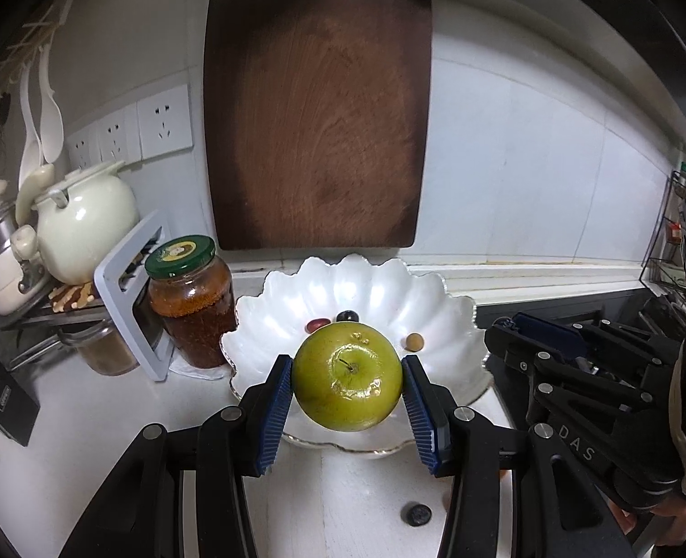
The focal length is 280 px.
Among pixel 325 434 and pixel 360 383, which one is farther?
pixel 325 434

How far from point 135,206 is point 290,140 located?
0.750 ft

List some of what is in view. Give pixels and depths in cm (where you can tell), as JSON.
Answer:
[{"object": "green apple", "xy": [348, 376], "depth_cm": 9.7}, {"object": "counter", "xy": [78, 412]}]

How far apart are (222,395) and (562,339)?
0.326m

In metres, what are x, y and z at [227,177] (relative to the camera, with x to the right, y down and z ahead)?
(-0.142, -0.126, 0.307)

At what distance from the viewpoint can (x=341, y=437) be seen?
0.225 metres

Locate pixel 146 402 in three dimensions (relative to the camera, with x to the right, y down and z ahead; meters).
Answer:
(-0.242, 0.148, 0.254)

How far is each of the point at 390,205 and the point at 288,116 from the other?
0.167m

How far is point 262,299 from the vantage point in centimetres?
33.4

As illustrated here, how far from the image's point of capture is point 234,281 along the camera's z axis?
1.336ft

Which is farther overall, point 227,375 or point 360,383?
point 227,375

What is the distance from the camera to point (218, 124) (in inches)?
10.64

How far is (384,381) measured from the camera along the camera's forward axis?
9.9 centimetres

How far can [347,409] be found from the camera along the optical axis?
92 millimetres

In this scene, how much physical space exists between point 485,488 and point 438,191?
1.262ft

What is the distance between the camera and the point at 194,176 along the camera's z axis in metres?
0.326

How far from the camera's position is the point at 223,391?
28.3cm

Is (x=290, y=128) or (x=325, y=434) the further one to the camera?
(x=290, y=128)
